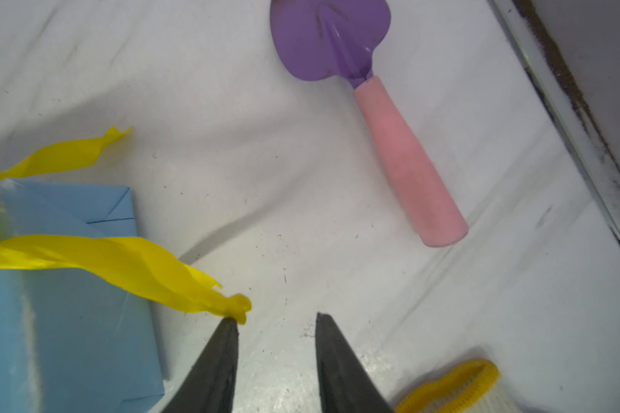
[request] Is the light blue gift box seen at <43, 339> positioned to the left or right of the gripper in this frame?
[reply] left
